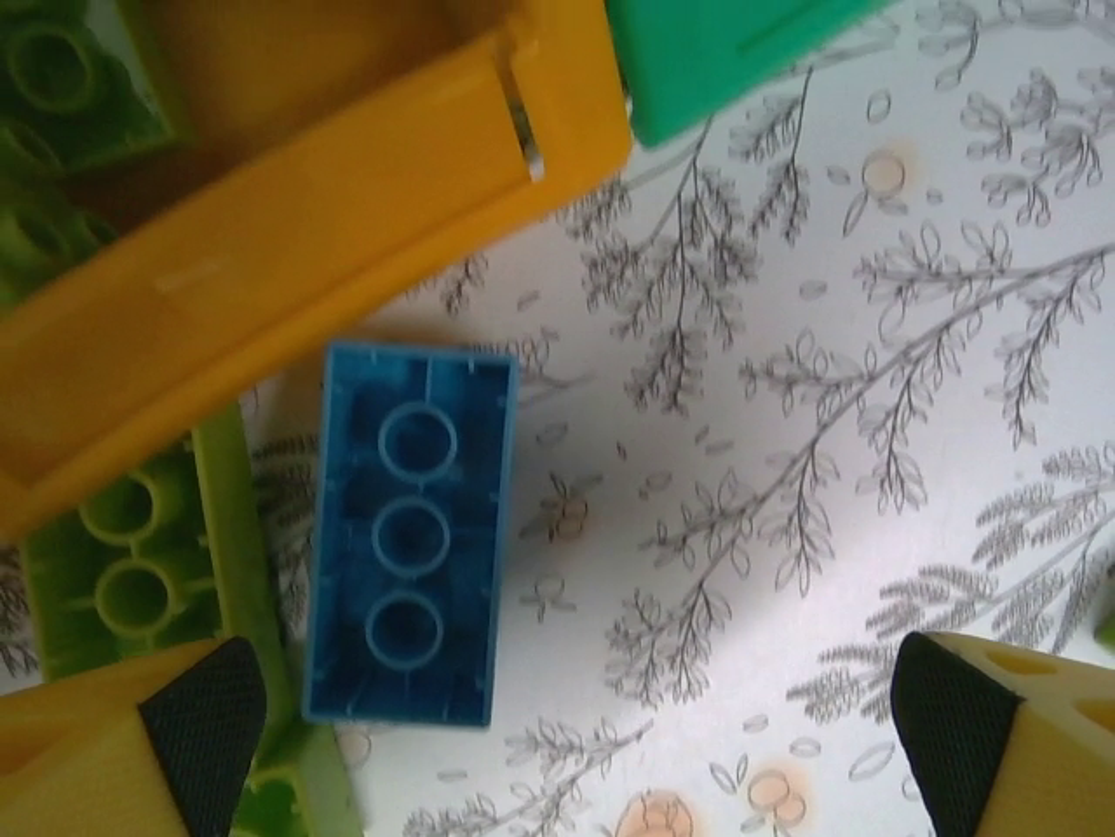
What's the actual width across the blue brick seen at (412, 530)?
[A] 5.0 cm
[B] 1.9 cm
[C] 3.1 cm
C
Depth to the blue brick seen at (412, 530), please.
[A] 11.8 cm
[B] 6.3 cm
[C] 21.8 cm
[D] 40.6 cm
A
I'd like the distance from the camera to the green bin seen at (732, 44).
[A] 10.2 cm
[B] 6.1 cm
A
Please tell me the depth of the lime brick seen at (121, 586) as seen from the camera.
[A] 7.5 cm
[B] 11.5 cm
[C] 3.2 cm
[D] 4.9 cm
B
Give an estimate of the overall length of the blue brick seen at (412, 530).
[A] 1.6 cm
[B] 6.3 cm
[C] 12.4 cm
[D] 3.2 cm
B
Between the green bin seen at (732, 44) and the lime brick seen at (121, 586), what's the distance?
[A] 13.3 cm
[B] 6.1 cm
A
